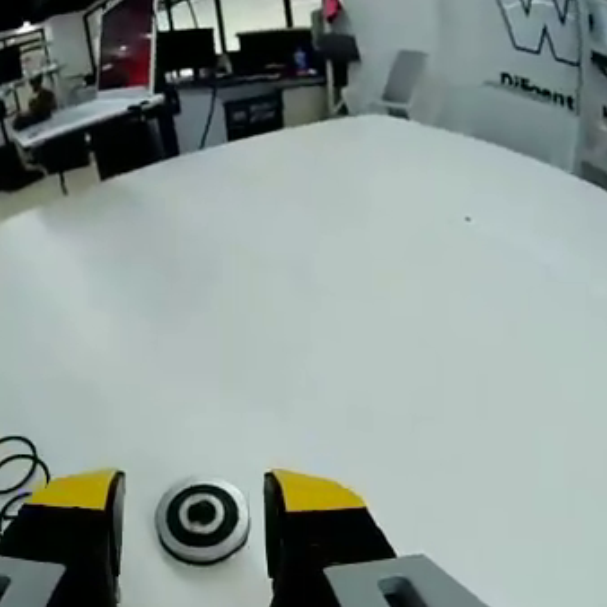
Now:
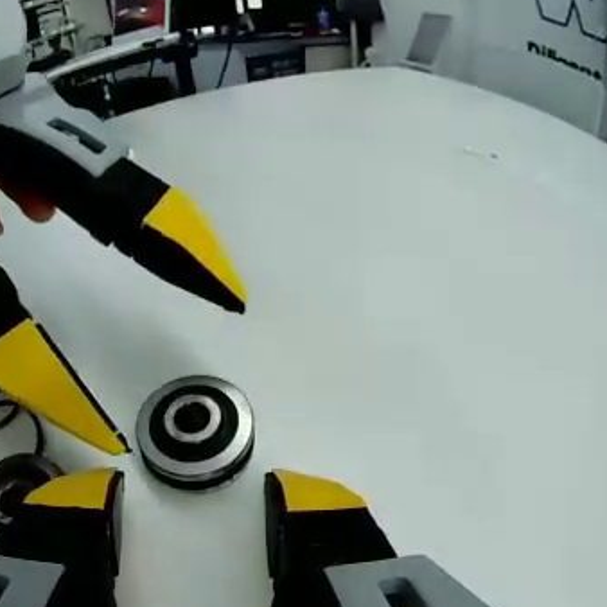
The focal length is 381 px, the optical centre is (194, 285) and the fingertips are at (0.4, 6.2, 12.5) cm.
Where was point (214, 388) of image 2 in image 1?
[219, 488]
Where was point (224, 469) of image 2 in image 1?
[227, 551]
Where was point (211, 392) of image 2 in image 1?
[216, 491]
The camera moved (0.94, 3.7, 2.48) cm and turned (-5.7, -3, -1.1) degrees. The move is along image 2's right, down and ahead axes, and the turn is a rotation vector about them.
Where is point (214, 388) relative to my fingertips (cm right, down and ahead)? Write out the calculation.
Match in image 1: (219, 488)
Lens distortion: too large to triangulate
Depth: about 13.5 cm
Right of the camera: about 0.7 cm
Down from the camera: about 3.8 cm
From the fingertips = (right, down, depth) - fingertips = (0.7, 3.8, 13.5) - (0.4, 6.2, 12.5) = (0.3, -2.4, 1.0) cm
Is that point where the fingertips would close? no
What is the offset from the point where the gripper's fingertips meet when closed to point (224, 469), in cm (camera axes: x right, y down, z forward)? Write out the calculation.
Match in image 1: (227, 551)
Lens distortion: too large to triangulate
Depth: about 11.5 cm
Right of the camera: about 1.0 cm
Down from the camera: about 6.1 cm
From the fingertips = (right, down, depth) - fingertips = (1.0, 6.1, 11.5) - (0.4, 6.2, 12.5) = (0.6, -0.1, -1.0) cm
Is that point where the fingertips would close? yes
